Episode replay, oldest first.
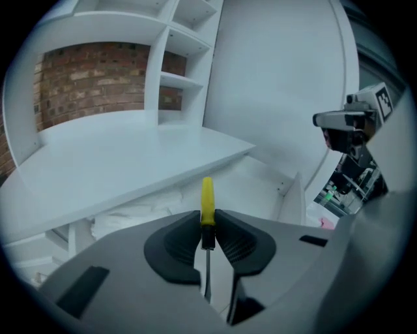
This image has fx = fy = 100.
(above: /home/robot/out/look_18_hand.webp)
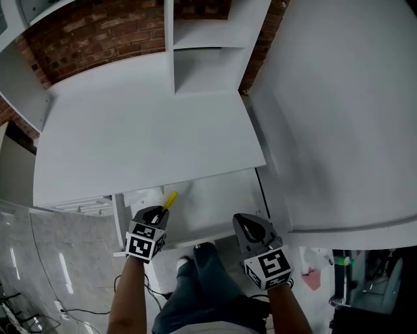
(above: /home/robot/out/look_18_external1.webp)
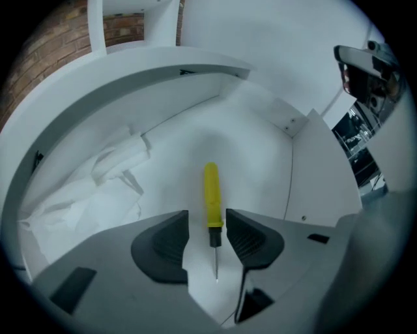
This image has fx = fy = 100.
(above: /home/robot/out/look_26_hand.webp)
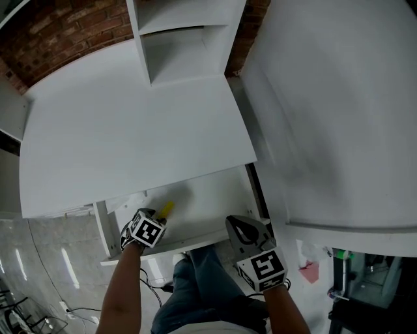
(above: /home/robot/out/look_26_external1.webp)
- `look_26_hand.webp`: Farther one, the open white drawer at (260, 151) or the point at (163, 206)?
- The open white drawer at (260, 151)
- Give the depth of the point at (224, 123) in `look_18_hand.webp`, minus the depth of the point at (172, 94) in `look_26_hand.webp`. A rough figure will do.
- 27 in
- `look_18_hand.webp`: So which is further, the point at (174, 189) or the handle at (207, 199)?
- The point at (174, 189)
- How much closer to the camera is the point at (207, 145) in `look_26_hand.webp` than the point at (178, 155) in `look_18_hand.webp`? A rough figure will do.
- 2 in
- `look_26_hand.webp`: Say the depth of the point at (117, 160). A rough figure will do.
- 4 in
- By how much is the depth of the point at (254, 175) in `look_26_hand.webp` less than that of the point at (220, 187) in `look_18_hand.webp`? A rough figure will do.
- 7 in
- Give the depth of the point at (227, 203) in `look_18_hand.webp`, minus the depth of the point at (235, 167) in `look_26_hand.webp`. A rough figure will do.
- 5 in
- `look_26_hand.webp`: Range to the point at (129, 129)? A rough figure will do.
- 5 in
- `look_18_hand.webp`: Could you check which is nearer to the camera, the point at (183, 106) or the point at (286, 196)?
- The point at (286, 196)
